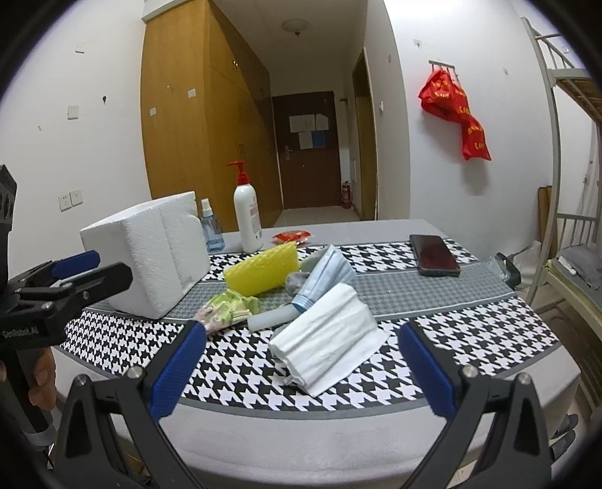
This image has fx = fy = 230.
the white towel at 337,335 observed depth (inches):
8.5
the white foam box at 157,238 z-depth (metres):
0.292
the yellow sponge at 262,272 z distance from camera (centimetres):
31.5
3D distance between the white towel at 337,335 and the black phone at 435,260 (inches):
10.0
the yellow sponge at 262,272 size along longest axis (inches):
4.3
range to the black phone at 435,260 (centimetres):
35.6
